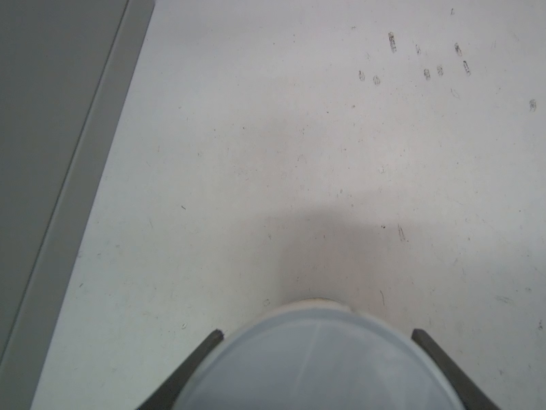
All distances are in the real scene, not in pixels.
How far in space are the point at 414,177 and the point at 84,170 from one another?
247 millimetres

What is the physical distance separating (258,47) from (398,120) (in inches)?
5.71

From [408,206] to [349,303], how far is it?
2.88 inches

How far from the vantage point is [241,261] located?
15.8 cm

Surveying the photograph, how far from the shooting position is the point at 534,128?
0.449ft

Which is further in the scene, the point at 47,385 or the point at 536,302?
the point at 47,385

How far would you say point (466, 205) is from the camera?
0.435ft

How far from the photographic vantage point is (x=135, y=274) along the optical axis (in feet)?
0.575

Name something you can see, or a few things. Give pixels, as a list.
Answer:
- white-lidded fruit can (315, 369)

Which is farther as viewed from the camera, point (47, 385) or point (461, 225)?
point (47, 385)

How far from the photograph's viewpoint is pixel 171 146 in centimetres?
20.8

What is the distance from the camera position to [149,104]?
0.762ft

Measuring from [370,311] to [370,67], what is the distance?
183 mm

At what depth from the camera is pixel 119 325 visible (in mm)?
166

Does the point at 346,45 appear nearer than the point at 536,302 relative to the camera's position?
No

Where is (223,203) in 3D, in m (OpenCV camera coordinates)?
(-0.034, 0.000, 0.177)

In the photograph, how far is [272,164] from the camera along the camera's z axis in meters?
0.179

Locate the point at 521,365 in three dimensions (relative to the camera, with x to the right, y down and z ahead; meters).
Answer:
(0.136, 0.083, 0.098)
